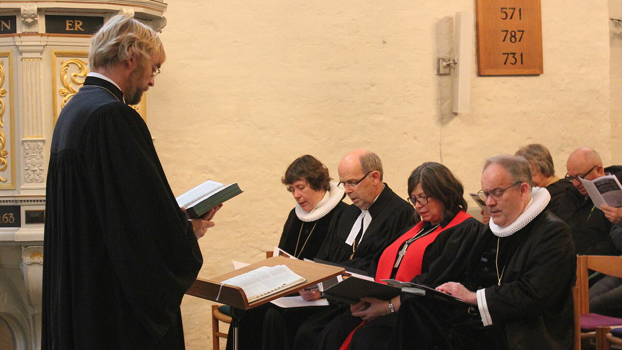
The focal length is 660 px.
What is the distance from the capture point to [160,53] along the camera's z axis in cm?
261

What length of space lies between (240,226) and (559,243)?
3.49 meters

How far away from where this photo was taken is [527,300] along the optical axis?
302 cm

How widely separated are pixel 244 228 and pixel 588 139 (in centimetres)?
360

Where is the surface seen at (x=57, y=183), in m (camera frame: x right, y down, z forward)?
(-0.93, 0.03, 2.42)

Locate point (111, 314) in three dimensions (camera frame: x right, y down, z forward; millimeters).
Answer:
(-724, 506, 2406)

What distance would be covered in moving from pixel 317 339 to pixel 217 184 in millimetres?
1546

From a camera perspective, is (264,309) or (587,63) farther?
(587,63)

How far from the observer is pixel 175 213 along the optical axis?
246cm

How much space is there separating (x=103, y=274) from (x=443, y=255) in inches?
76.4

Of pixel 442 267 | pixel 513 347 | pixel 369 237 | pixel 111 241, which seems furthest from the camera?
pixel 369 237

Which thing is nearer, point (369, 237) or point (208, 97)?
point (369, 237)

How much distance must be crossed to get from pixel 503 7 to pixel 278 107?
246cm

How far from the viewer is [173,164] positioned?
585cm

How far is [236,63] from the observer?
6.01 metres

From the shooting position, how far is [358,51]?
6.27 meters

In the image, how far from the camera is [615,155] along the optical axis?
7.23m

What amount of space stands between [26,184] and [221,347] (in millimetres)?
2535

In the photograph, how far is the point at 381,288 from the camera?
10.9 ft

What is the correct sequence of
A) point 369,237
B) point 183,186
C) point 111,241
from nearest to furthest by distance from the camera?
point 111,241 → point 369,237 → point 183,186

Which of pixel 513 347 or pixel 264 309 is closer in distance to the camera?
pixel 513 347

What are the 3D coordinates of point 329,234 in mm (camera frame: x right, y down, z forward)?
(139, 439, 4875)

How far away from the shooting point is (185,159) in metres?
5.89
